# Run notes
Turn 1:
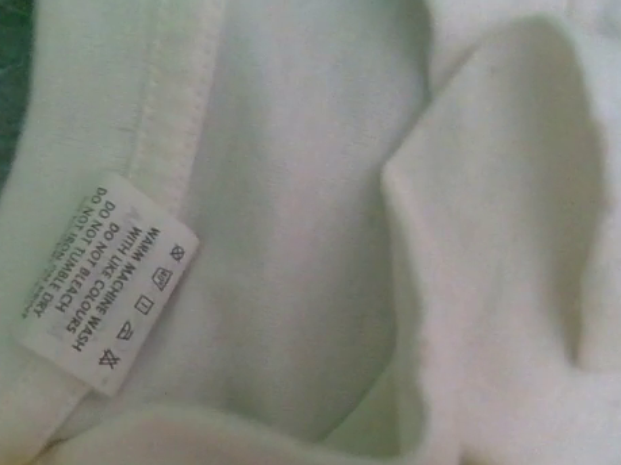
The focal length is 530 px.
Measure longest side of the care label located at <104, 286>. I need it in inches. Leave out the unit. 1.2
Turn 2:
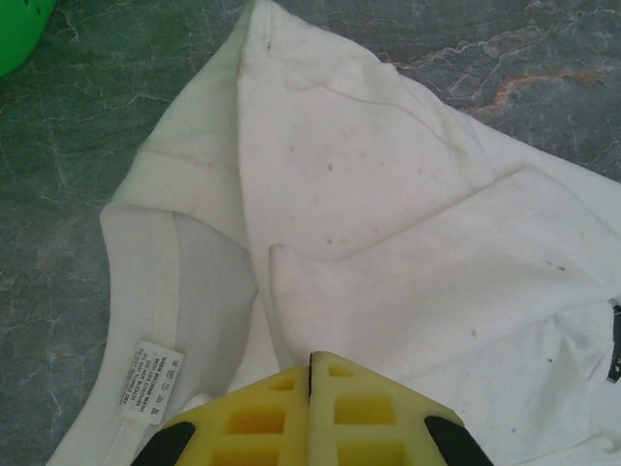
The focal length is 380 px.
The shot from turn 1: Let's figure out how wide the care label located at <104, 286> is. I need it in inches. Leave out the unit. 0.8
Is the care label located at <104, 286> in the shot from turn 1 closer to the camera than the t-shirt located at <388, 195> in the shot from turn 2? yes
